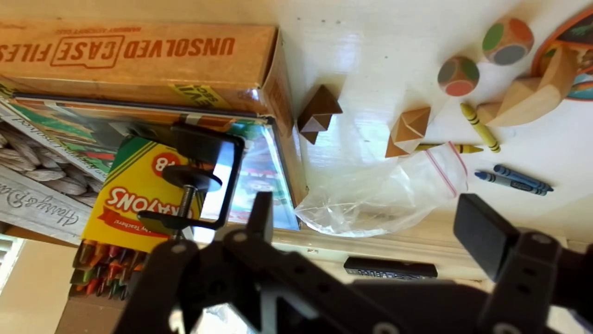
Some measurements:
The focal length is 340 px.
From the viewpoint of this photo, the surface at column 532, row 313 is 7.4 centimeters away.
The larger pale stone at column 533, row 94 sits 21.8 centimeters from the camera.
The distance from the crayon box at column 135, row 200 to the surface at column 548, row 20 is 29.3 centimeters.
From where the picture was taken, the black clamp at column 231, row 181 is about 24.3 centimeters away.
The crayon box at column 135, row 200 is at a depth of 25.5 centimeters.
